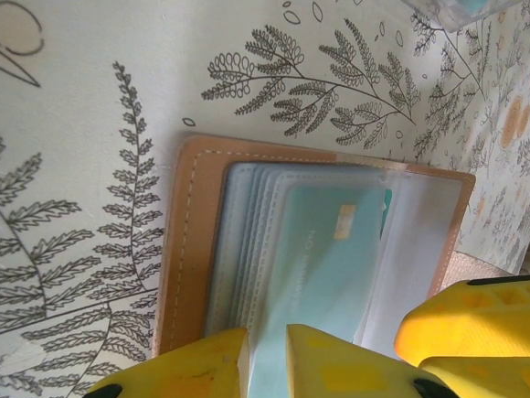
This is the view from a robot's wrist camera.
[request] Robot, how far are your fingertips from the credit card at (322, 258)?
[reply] Approximately 2.9 cm.
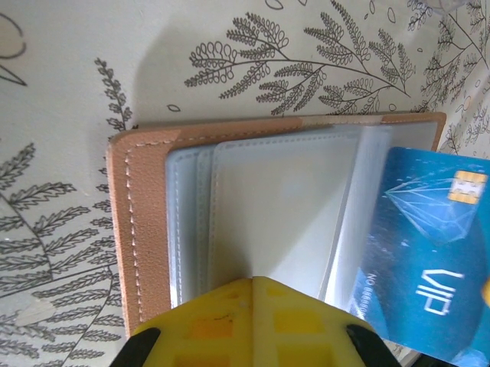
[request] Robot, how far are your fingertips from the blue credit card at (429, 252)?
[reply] Approximately 7.2 cm.
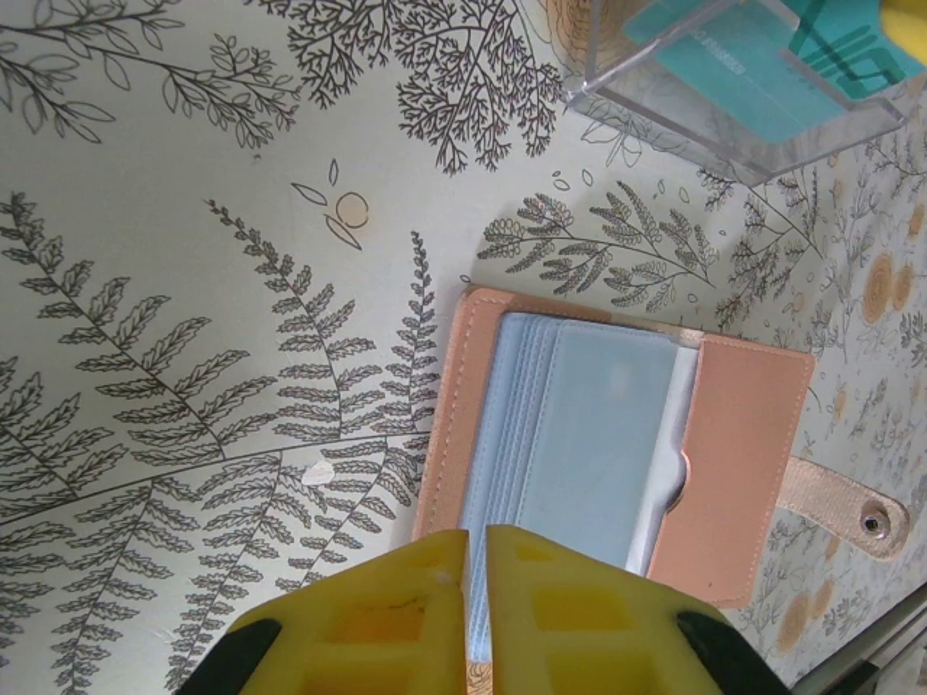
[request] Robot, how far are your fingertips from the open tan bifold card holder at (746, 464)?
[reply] Approximately 15.3 cm.
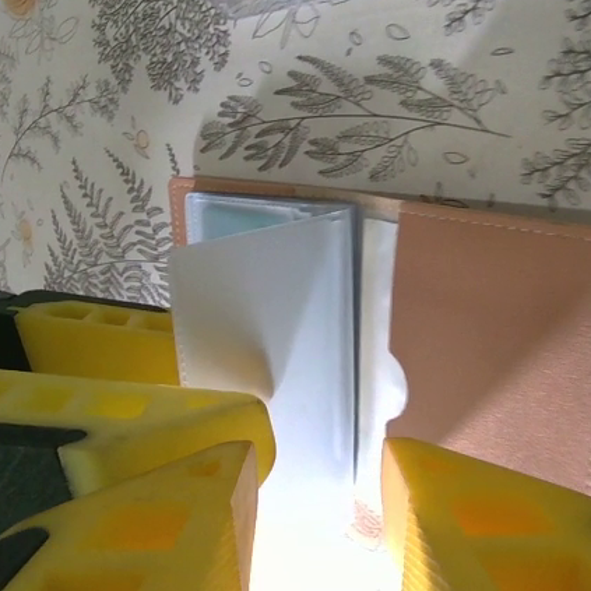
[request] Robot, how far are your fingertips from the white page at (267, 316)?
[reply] Approximately 4.1 cm.
